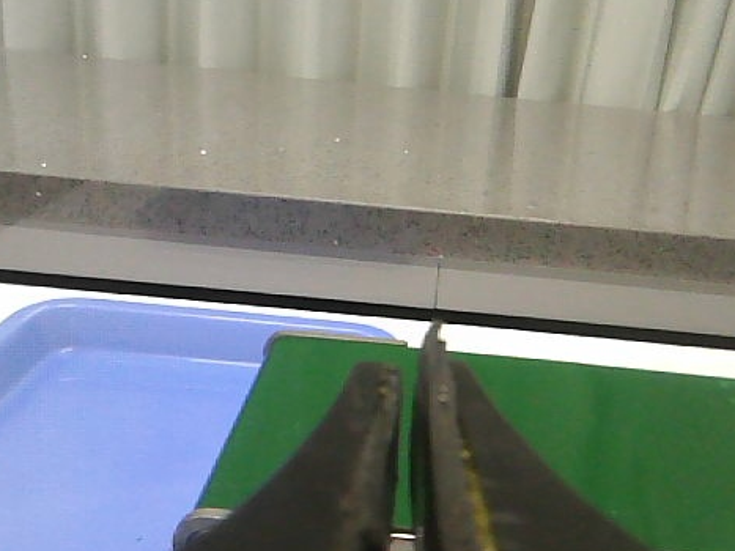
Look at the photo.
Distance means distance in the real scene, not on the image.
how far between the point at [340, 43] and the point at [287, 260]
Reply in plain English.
Estimated: 24.1 inches.

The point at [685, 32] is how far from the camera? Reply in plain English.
The depth is 42.5 inches.

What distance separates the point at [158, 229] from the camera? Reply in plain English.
Estimated at 24.7 inches.

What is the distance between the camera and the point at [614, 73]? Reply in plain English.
It's about 43.4 inches away.

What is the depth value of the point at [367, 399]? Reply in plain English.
Estimated at 4.1 inches.

